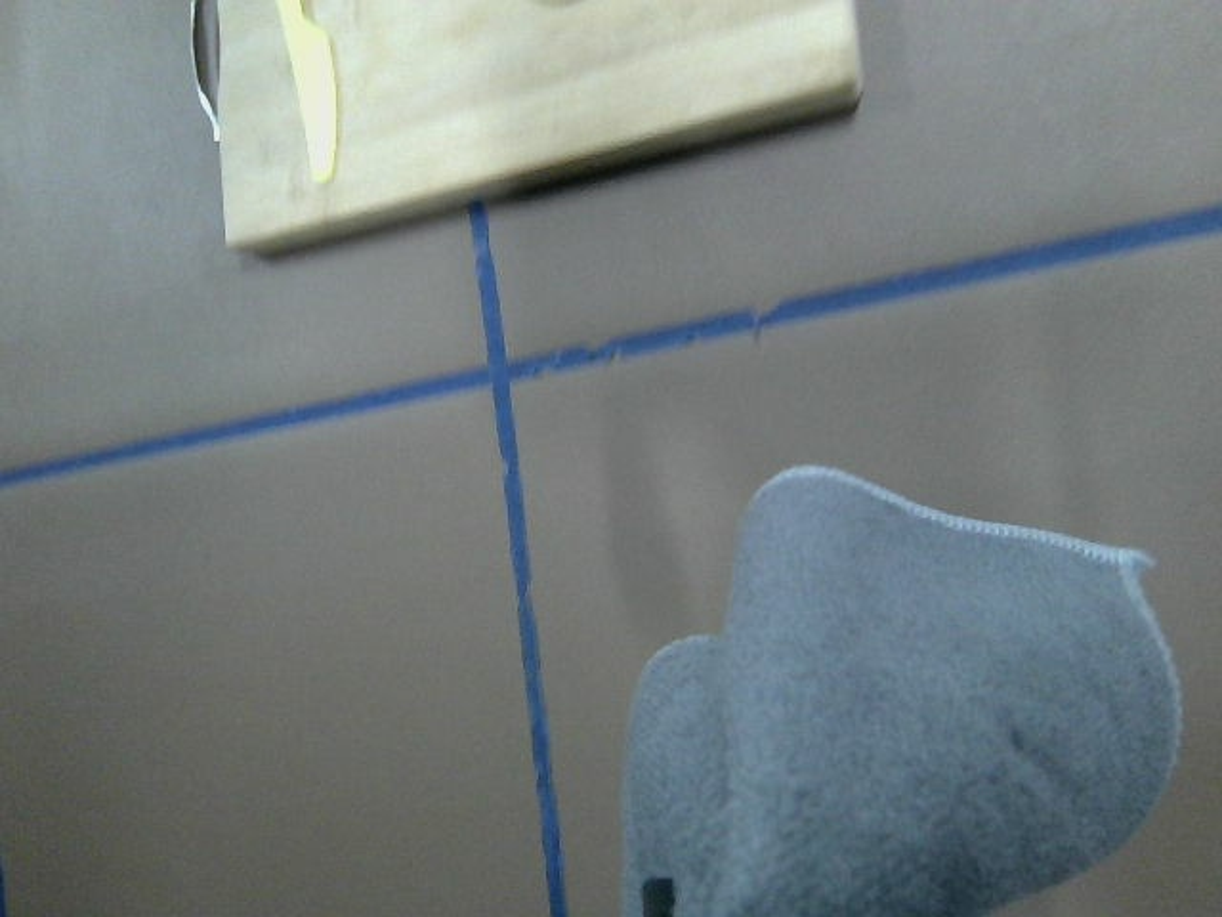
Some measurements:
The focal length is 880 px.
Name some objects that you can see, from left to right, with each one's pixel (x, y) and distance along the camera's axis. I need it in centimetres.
- yellow plastic knife: [308, 44]; 45.1 cm
- wooden cutting board: [442, 104]; 42.3 cm

